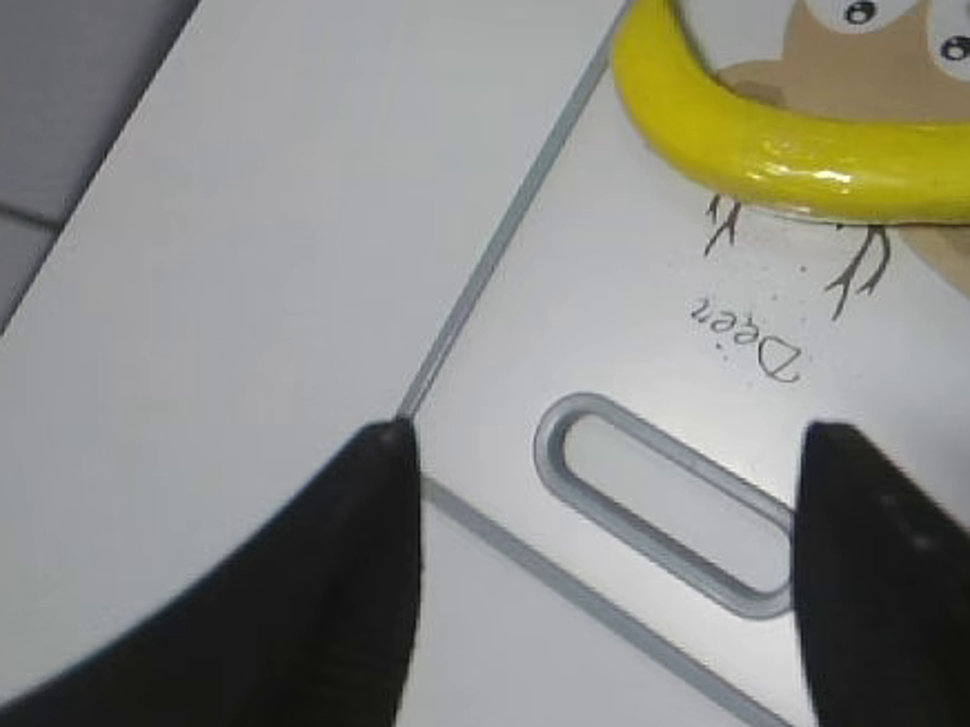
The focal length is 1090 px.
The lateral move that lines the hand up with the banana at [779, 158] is 6.5 cm to the right.
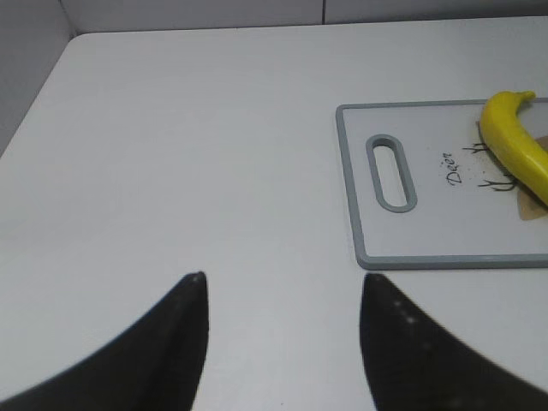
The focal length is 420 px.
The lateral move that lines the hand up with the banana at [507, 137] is 22.9 cm to the right.
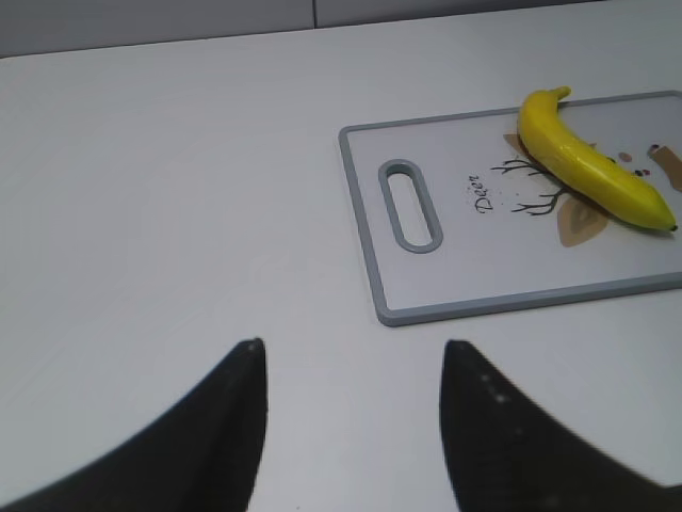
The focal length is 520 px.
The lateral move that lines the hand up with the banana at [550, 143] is 17.4 cm to the right.
